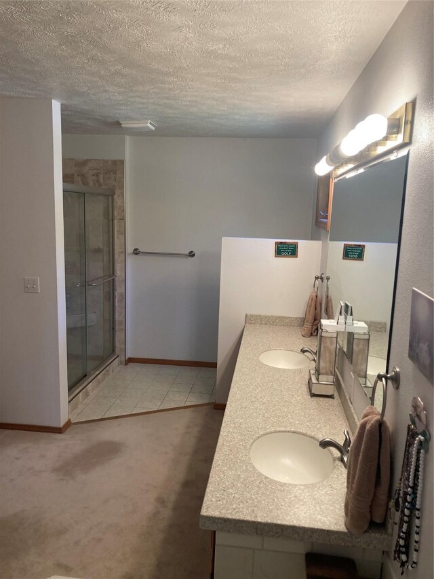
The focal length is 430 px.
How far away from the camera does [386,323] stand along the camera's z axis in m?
1.36

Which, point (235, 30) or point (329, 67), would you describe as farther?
point (329, 67)

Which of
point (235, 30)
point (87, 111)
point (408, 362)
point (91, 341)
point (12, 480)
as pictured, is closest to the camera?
point (408, 362)

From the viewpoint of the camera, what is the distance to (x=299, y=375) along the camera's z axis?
7.30 ft

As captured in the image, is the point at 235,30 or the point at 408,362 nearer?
the point at 408,362

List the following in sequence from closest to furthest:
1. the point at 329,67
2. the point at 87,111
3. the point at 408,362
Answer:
the point at 408,362, the point at 329,67, the point at 87,111

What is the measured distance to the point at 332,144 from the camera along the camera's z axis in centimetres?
291

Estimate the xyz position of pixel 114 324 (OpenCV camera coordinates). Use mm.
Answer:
(-1049, 360, 4375)

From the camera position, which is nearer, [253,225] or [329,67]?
[329,67]

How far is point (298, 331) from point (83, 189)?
2.06 metres

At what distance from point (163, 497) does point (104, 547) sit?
434mm

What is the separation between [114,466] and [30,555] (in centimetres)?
74

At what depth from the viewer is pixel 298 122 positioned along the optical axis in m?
3.21

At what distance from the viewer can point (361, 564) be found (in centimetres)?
126

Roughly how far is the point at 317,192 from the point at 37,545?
10.2 ft

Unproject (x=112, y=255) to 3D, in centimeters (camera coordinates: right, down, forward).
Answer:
(-103, -34, 425)

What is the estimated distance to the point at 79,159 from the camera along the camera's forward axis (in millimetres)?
4125

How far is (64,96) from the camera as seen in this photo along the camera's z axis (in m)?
2.66

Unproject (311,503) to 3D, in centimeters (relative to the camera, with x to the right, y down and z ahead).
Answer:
(28, 62, 125)

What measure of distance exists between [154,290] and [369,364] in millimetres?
3050

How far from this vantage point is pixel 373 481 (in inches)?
45.3

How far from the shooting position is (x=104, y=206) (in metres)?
4.03

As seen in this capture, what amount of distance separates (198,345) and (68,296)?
1.48 metres
